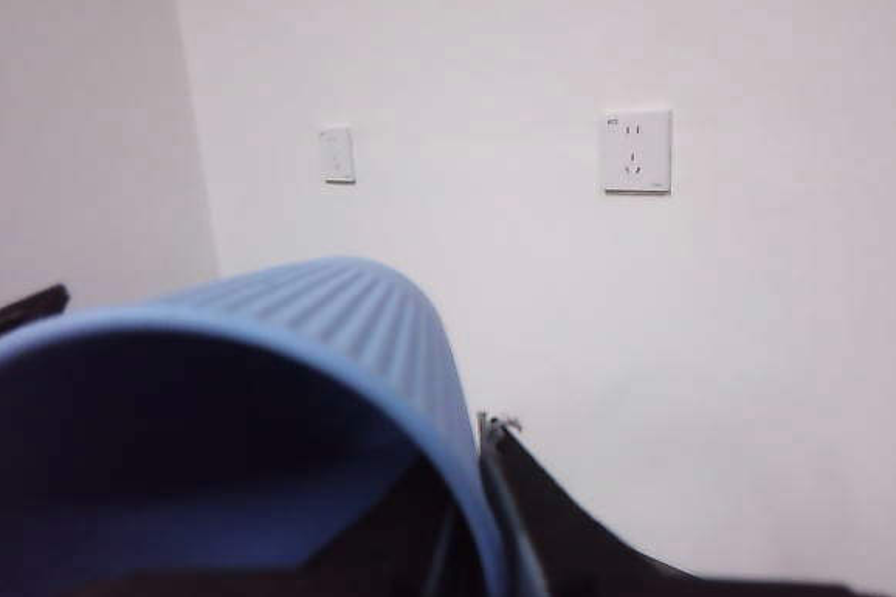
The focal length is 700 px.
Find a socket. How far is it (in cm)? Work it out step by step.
Position in the image: (637, 149)
Opposite edges: (635, 112), (635, 194)
Size in pixels = 194 - 112 = 82 px
True size ≈ 8.6 cm
Depth = focal length · true size / size in pixels = 700 · 8.6 / 82 = 73.4 cm
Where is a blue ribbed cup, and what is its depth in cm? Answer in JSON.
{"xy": [307, 332], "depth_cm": 9.5}
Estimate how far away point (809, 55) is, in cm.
62.8
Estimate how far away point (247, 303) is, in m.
0.10
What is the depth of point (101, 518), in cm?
14.1
